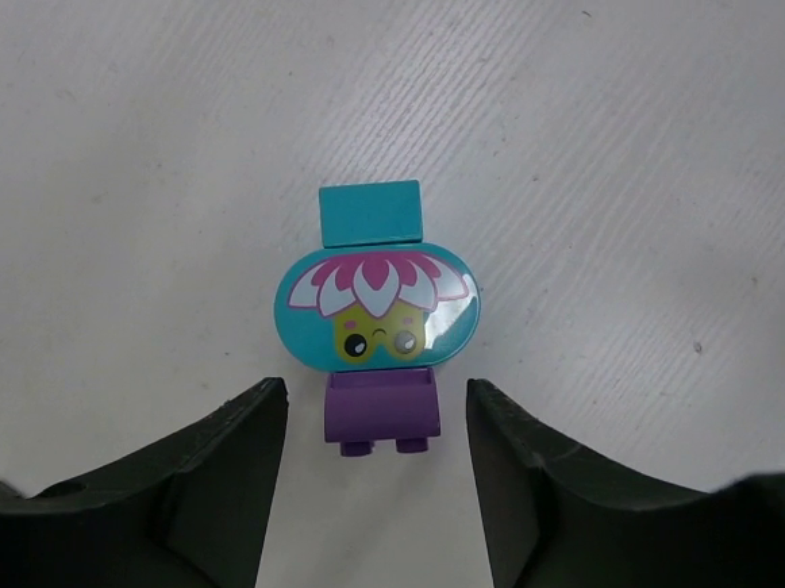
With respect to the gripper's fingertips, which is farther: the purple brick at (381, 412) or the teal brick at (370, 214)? the teal brick
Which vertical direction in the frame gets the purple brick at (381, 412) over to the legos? up
